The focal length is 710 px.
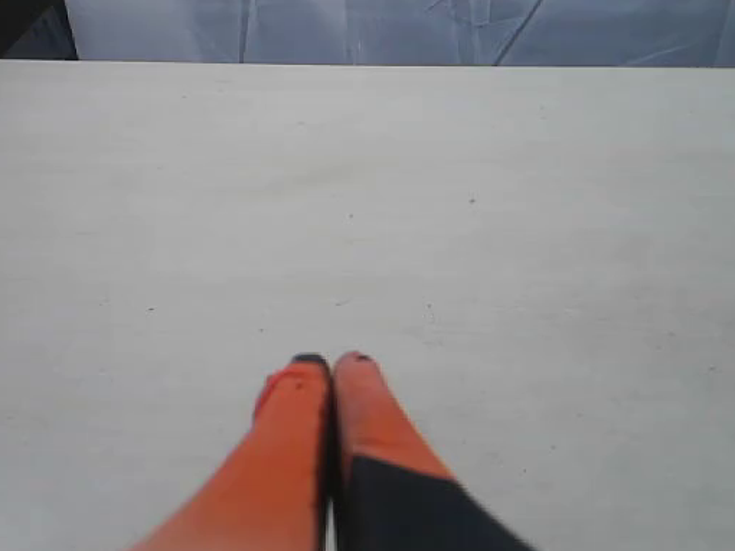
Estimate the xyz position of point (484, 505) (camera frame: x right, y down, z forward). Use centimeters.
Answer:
(4.8, 9.4, 30.7)

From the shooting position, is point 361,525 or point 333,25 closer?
point 361,525

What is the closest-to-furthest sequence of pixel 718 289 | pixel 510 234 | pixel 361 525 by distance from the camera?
pixel 361 525 → pixel 718 289 → pixel 510 234

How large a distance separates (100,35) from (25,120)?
25.4 cm

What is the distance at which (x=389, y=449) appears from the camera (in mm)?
89

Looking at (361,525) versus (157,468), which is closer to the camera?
(361,525)

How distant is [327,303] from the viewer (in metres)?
0.400

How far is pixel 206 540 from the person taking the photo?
0.067 metres

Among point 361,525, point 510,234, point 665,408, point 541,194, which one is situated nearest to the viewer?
point 361,525

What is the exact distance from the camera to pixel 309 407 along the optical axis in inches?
3.82

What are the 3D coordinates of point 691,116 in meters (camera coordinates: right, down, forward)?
(0.264, -0.131, 0.593)

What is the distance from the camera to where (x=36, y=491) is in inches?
11.96

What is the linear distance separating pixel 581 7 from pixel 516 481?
0.609 meters

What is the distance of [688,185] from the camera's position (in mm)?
508

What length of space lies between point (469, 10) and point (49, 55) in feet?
1.797

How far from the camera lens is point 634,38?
78.6cm

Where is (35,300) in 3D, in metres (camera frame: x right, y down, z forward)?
(-0.187, 0.014, 0.395)

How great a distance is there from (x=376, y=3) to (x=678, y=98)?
1.074 ft

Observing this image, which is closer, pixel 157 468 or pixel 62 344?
pixel 157 468

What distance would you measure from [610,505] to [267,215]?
10.39 inches

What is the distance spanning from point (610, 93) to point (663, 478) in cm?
39.9

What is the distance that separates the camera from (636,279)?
425 mm

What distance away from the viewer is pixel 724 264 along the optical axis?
438mm
